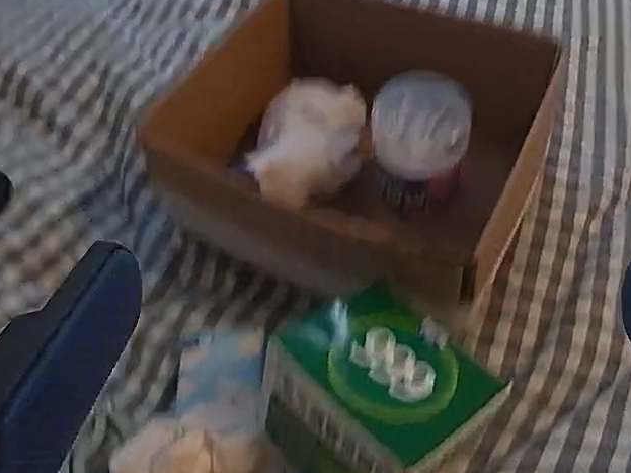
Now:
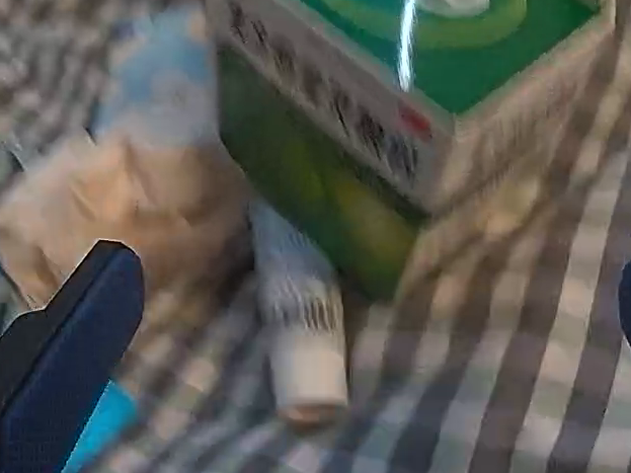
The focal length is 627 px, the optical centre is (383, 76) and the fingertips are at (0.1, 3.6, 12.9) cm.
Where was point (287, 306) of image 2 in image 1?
out of view
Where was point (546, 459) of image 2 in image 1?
out of view
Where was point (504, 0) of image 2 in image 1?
[443, 386]
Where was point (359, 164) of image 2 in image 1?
out of view
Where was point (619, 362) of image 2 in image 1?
out of view
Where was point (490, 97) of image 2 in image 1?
[428, 455]
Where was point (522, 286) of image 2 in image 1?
out of view
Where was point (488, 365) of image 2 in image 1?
out of view
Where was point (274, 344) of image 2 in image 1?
out of view
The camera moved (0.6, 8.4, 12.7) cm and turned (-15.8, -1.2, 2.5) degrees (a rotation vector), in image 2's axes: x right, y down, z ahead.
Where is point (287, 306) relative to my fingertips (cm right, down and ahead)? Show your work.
In image 1: out of view, so can't triangulate
Estimated depth ≈ 16.9 cm
Right of the camera ≈ -2.7 cm
Down from the camera ≈ 6.6 cm
From the fingertips = (right, down, depth) - fingertips = (-2.7, 6.6, 16.9) - (0.1, 3.6, 12.9) = (-2.8, 3.0, 4.0) cm
Would the fingertips close on that exact spot? no
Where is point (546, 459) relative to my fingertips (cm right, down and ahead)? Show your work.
In image 1: out of view, so can't triangulate
Estimated depth ≈ 12.3 cm
Right of the camera ≈ 3.8 cm
Down from the camera ≈ 9.0 cm
From the fingertips = (right, down, depth) - fingertips = (3.8, 9.0, 12.3) - (0.1, 3.6, 12.9) = (3.7, 5.4, -0.6) cm
Would the fingertips close on that exact spot? no
